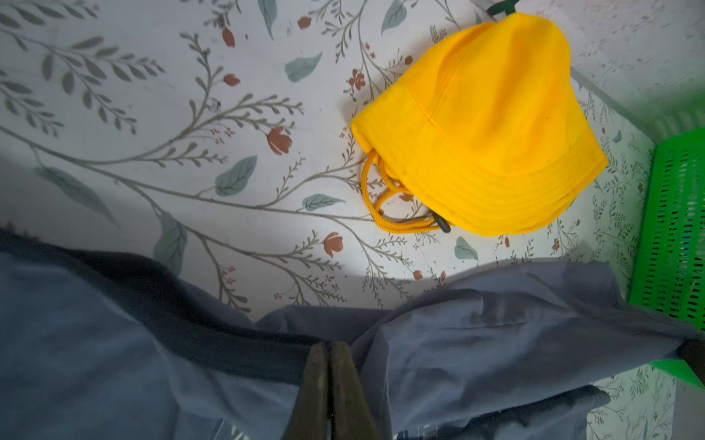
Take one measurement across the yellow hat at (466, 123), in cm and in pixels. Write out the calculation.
True span ≈ 15.6 cm
Edges: (439, 42), (504, 234)
Apparent span = √((504 − 439)² + (234 − 42)²) = 203 px
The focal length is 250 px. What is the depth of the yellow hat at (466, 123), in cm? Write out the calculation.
Distance = focal length × true span ÷ apparent span = 250 × 15.6 ÷ 203 = 19.2 cm
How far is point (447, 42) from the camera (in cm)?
19.3
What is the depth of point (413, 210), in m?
0.193
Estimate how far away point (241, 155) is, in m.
0.147
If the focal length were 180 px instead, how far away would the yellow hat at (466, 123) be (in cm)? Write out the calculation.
Distance = focal length × true span ÷ apparent span = 180 × 15.6 ÷ 203 = 13.8 cm
